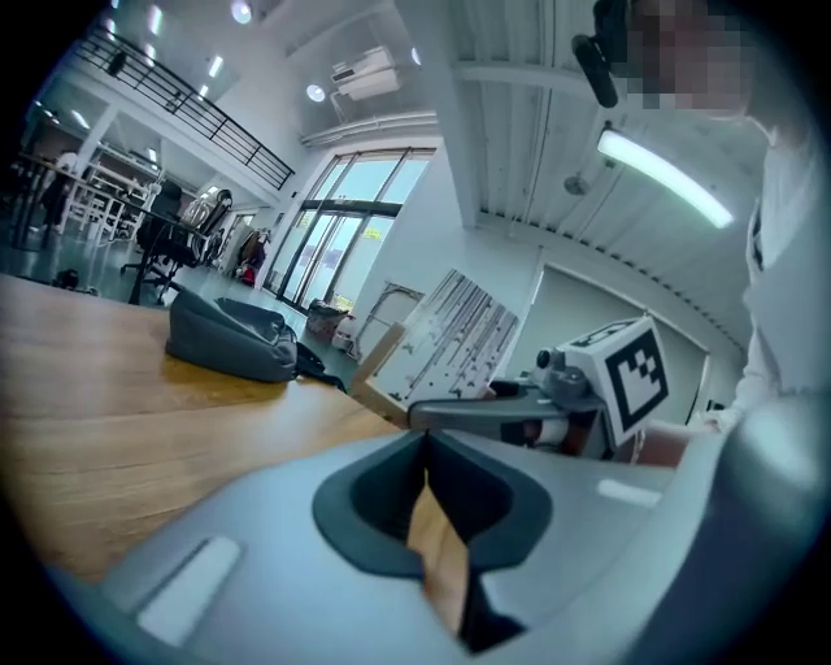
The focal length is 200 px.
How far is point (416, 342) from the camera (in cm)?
15.3
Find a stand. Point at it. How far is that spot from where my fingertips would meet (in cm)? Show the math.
Where the fingertips would meet: at (432, 423), depth ≈ 11.0 cm
Stand: at (440, 337), depth ≈ 15.7 cm
Forward = object depth - fingertip depth = 15.7 - 11.0 = 4.7 cm
Right of the fingertips ≈ 0.9 cm
Down from the fingertips ≈ -5.0 cm
Total distance = √(forward² + right² + down²) = √(4.7² + 0.9² + (-5.0)²) = 6.9 cm
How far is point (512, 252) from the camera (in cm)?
236.5
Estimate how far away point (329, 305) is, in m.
2.741
